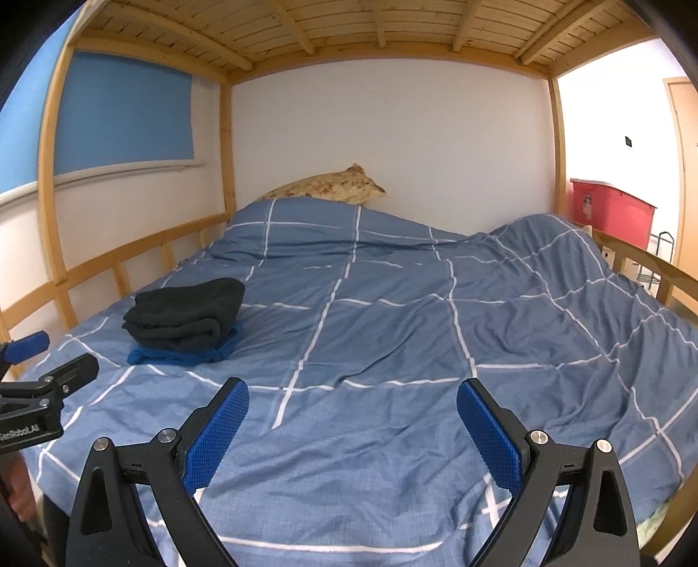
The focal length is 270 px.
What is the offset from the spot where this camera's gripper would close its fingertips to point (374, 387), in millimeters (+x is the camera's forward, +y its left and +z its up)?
(284, -35, -101)

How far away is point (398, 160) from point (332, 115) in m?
0.427

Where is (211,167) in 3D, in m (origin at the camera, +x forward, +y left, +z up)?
(1.308, 0.839, 0.796)

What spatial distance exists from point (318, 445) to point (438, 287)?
0.531 m

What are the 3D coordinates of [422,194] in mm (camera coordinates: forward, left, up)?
(1264, -360, 538)

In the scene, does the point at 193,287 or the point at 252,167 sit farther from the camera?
the point at 252,167

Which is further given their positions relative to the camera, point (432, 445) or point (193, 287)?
point (193, 287)

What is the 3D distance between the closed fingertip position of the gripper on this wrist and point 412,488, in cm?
19.7

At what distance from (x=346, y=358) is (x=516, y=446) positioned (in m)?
0.440

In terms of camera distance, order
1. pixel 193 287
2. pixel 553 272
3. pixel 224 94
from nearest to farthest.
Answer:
pixel 193 287, pixel 553 272, pixel 224 94

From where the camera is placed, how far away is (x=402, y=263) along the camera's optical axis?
890 mm

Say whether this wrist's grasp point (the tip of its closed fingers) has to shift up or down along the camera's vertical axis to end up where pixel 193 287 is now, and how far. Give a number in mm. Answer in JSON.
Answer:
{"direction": "up", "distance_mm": 65}

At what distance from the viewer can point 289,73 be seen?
3.558 ft

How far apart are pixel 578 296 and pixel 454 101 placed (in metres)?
1.118

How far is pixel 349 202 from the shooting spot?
102.5cm

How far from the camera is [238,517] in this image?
191mm

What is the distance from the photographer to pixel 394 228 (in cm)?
106.3

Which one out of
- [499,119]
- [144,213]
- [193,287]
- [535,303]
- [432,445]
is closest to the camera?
[432,445]

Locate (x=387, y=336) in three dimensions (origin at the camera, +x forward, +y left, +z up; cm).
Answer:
(55.3, -7.4, -7.5)

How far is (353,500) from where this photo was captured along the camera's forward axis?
0.218m

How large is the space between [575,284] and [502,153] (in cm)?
85.1

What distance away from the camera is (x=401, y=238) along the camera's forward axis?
1048 millimetres

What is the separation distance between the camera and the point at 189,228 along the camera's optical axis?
3.571 feet

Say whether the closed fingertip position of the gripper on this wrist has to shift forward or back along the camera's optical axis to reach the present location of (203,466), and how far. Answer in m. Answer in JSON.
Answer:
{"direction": "back", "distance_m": 0.065}

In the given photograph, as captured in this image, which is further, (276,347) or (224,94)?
(224,94)

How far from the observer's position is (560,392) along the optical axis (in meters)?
0.322

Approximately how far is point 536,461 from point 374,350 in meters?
0.466
